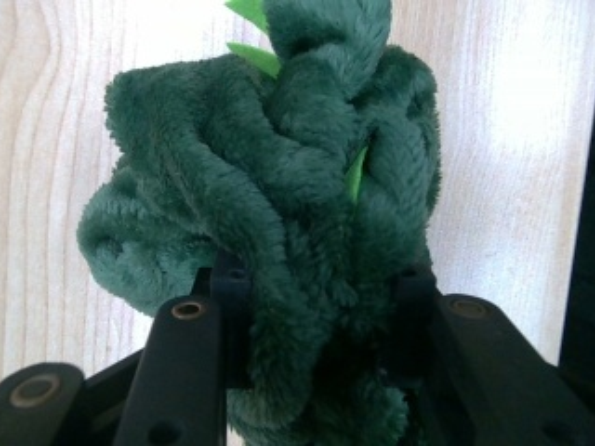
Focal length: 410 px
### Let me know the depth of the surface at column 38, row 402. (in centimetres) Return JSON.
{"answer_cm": 5.3}

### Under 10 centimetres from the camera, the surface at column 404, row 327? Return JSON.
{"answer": true}

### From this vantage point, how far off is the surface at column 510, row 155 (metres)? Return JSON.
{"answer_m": 0.175}

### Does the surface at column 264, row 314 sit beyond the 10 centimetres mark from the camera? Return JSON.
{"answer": false}

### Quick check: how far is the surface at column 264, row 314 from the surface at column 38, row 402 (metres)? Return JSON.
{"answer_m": 0.039}

